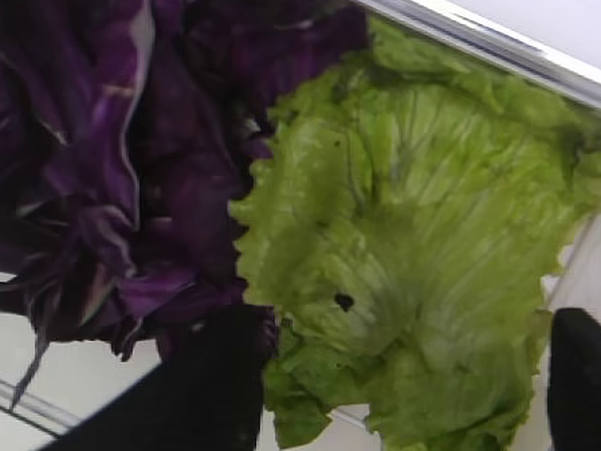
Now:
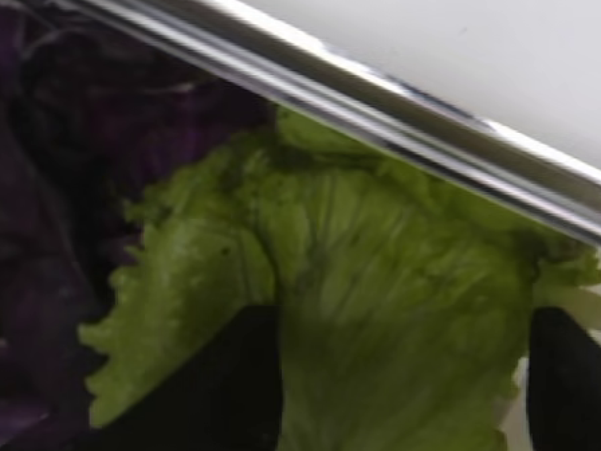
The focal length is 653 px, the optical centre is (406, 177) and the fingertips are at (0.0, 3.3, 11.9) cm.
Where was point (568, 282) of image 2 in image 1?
out of view
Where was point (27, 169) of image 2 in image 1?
[189, 85]
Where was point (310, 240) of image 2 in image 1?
[399, 141]
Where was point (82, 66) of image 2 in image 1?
[229, 8]
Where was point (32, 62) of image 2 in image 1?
[196, 3]
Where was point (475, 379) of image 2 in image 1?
[528, 248]
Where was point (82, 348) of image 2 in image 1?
[229, 220]
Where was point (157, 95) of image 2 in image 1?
[284, 31]
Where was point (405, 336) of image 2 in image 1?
[473, 213]
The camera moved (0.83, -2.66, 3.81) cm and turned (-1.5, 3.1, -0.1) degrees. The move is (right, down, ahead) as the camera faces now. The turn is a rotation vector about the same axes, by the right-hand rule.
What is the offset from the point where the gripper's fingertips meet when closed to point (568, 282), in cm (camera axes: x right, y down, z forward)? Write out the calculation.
Match in image 1: out of view, so can't triangulate
Estimated depth ≈ 12.9 cm
Right of the camera = (x - centre x) · depth / focal length = (568 - 406) · 12.9 / 653 = 3.2 cm
Down from the camera = (y - centre y) · depth / focal length = (282 - 177) · 12.9 / 653 = 2.1 cm
From the fingertips = (right, down, depth) - fingertips = (3.2, 2.1, 12.9) - (0.0, 3.3, 11.9) = (3.2, -1.2, 1.0) cm
Would the fingertips close on that exact spot? maybe
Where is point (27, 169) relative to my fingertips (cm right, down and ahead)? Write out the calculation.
Match in image 1: (189, 85)
Lens distortion: small
With the camera's turn undone = (189, 85) rotated by (1.5, -3.1, 0.1) degrees = (148, 65)
Shift in x = 148 - 27 = 121 px
Pixels from centre = 148 - 406 = -258 px
Depth = (focal length · move right - pixels from centre · move ahead) / shift = (653 · 0.83 - (-258) · 3.81) / 121 = (541.99 - (-982.98)) / 121 = 1524.97 / 121 = 12.6 cm
Right of the camera = (x - centre x) · depth / focal length = (27 - 406) · 12.6 / 653 = -7.3 cm
Down from the camera = (y - centre y) · depth / focal length = (169 - 177) · 12.6 / 653 = -0.2 cm
From the fingertips = (right, down, depth) - fingertips = (-7.3, -0.2, 12.6) - (0.0, 3.3, 11.9) = (-7.3, -3.5, 0.7) cm
Would the fingertips close on that exact spot? no
